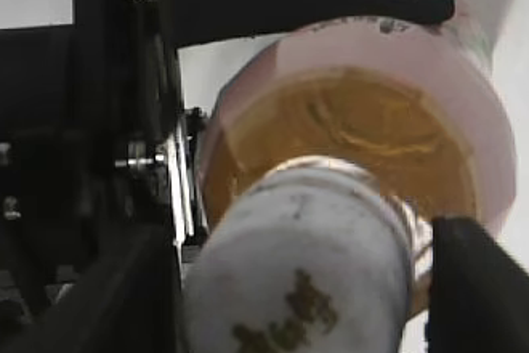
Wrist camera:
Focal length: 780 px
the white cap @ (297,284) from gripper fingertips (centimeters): 2.9
